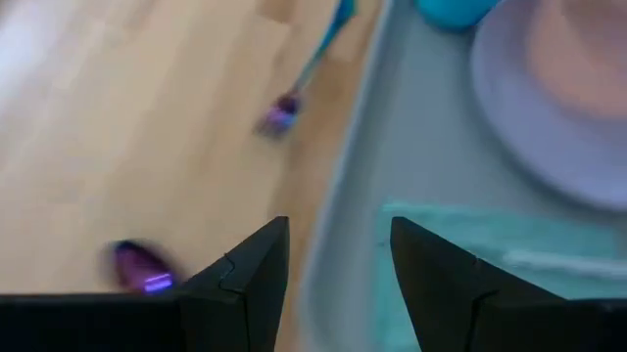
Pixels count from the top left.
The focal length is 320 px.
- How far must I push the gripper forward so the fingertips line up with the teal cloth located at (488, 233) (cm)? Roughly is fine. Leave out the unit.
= 16
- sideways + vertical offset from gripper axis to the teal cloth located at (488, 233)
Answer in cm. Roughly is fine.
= right: 15 and down: 9
